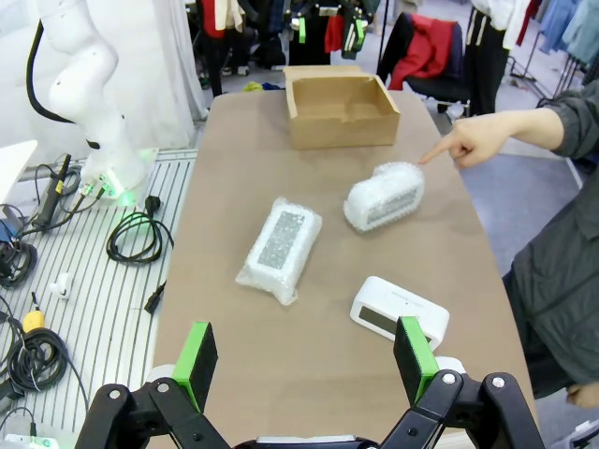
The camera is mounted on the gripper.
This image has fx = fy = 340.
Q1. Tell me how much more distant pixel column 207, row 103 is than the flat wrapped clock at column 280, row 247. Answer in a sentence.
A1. From the viewpoint, pixel column 207, row 103 is farther than the flat wrapped clock at column 280, row 247 by approximately 192.8 cm.

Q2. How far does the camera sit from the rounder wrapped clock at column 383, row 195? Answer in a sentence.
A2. From the look of it, the rounder wrapped clock at column 383, row 195 is 56.3 cm from the camera.

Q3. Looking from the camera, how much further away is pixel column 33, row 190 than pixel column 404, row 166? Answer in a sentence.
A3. Seen from the camera, pixel column 33, row 190 lies further off than pixel column 404, row 166 by about 36.9 cm.

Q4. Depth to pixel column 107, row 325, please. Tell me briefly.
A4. Pixel column 107, row 325 sits 63.8 cm from the camera.

